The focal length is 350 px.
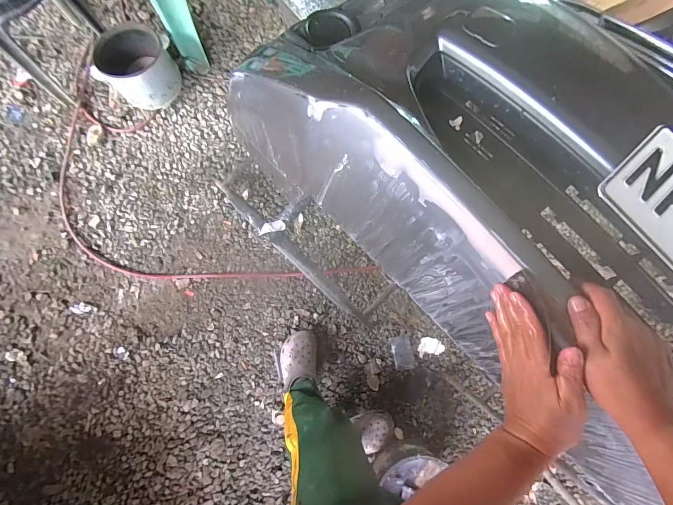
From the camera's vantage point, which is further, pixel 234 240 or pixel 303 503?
pixel 234 240

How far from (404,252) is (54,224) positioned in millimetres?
1393

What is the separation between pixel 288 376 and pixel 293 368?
33mm

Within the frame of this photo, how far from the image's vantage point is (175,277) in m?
1.256

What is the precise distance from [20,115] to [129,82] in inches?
20.76

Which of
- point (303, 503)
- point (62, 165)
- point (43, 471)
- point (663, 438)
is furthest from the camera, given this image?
point (62, 165)

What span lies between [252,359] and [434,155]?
1.021m

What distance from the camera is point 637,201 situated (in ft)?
1.343

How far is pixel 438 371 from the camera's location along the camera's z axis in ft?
4.057

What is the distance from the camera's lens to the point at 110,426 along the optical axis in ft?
3.707

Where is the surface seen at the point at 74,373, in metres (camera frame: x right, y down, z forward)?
(-0.872, 0.405, 1.158)

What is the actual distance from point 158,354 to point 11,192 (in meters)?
0.855

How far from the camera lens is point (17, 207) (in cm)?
129.8

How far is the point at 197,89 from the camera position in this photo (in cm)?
140.1

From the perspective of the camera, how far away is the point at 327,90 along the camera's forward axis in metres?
0.452

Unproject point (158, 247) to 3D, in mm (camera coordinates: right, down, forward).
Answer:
(-658, -19, 1281)

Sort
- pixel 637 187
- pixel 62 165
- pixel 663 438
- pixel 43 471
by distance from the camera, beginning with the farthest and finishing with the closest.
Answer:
pixel 62 165, pixel 43 471, pixel 637 187, pixel 663 438

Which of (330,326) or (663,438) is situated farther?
(330,326)

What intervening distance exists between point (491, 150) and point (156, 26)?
5.413ft

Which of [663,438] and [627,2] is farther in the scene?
[627,2]

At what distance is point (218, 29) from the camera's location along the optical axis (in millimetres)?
1450

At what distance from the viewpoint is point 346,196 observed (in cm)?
52.5

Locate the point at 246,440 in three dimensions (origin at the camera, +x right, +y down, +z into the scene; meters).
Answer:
(-0.299, 0.626, 1.154)
